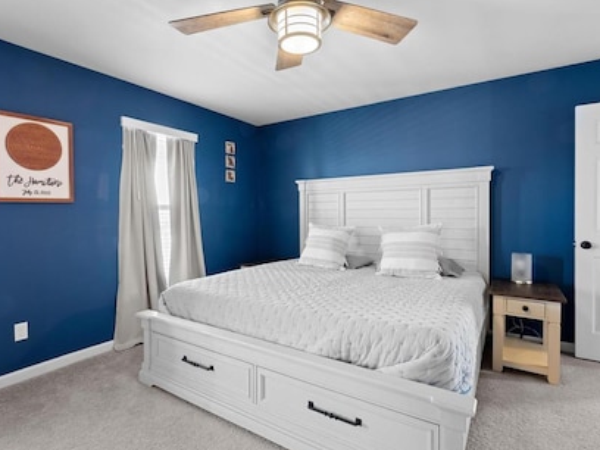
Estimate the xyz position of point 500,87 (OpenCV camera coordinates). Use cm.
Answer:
(186, -129, 339)

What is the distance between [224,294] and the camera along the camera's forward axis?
2475 millimetres

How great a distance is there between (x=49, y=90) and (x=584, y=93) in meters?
4.36

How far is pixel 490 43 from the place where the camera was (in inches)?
104

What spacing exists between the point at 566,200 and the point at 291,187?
9.42ft

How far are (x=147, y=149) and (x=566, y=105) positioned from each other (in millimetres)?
3792

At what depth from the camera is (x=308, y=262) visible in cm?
364

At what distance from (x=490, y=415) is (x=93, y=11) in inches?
134

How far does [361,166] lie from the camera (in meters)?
4.21

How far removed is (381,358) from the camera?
184cm

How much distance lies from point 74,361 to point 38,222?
3.82ft

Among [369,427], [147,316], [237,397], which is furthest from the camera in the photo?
[147,316]

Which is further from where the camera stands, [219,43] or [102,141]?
[102,141]

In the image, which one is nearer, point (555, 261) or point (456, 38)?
point (456, 38)

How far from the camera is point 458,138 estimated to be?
365cm

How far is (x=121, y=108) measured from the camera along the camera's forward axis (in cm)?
329

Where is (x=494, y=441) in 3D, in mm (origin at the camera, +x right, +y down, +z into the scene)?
(1026, 1135, 2080)

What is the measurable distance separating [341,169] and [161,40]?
2460 millimetres

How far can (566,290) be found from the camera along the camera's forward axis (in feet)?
10.7

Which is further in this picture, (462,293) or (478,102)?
(478,102)

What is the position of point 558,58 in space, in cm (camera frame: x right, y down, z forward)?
(208, -136, 294)

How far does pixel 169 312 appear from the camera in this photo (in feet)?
8.85

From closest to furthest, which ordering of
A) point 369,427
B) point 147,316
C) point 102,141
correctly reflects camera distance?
1. point 369,427
2. point 147,316
3. point 102,141
